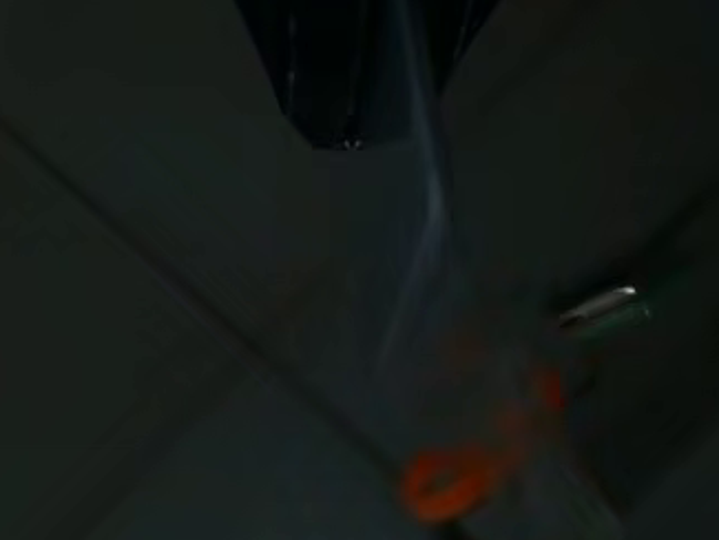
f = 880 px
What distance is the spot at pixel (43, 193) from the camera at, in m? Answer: ~0.687 meters
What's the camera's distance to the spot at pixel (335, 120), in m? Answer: ~0.092 meters
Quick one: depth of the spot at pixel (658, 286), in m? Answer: ~0.785 meters
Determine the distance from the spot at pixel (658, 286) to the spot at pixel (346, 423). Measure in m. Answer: ~0.297 meters
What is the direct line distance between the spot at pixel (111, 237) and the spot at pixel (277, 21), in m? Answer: ~0.660 meters
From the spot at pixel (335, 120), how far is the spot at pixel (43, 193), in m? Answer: ~0.648 meters
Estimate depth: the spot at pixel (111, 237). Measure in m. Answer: ~0.711 meters
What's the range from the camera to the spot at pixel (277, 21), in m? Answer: ~0.081 meters
